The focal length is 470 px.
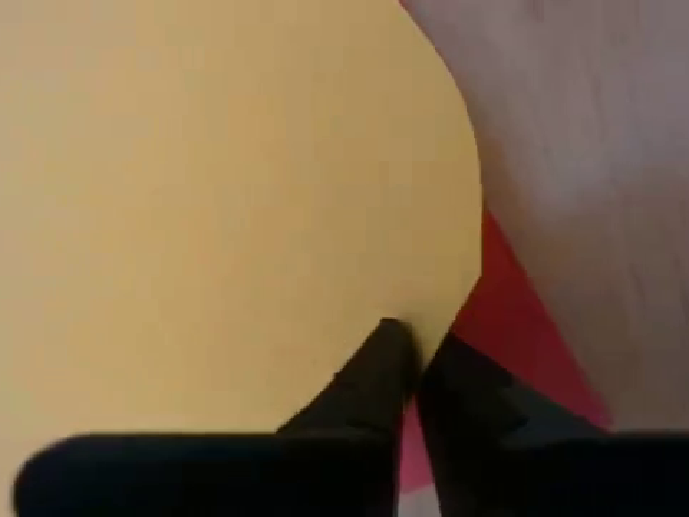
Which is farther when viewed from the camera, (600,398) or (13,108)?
(13,108)

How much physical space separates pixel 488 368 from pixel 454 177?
53 mm

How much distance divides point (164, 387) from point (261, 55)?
0.10 m

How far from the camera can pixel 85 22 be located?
6.24 inches

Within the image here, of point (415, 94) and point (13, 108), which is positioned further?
point (13, 108)

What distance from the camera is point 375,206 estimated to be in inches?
4.65

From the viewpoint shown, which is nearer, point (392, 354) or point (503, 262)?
point (392, 354)

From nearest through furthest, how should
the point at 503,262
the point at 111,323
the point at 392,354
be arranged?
the point at 392,354
the point at 503,262
the point at 111,323

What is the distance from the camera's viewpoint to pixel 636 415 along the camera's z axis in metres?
0.10

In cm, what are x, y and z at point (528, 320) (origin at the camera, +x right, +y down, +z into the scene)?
(4.4, 1.5, 10.9)

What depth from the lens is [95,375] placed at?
16.7 centimetres

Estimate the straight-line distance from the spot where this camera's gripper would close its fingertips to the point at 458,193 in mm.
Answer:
38

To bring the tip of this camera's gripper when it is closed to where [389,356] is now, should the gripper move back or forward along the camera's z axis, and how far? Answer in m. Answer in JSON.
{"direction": "back", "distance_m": 0.028}

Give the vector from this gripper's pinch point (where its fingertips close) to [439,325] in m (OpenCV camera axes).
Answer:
(0.007, -0.004, 0.002)

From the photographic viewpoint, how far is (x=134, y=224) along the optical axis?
0.15m

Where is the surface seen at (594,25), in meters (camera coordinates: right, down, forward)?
(0.056, -0.052, 0.100)

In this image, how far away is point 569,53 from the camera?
4.06 inches

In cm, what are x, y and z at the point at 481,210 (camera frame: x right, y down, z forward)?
(3.3, -1.2, 11.1)

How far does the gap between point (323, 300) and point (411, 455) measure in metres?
0.05

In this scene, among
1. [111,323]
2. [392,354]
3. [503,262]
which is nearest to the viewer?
[392,354]

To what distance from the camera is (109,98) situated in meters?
0.16

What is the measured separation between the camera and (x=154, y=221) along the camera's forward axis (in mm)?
151

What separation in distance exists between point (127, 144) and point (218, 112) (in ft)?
0.13

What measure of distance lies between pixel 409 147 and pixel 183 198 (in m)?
0.07

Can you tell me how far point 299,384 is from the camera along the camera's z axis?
127 mm

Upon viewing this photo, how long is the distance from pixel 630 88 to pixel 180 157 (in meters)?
0.12

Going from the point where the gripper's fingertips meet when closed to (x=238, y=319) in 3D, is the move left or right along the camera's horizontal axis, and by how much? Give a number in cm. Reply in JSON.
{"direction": "left", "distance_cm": 4.7}
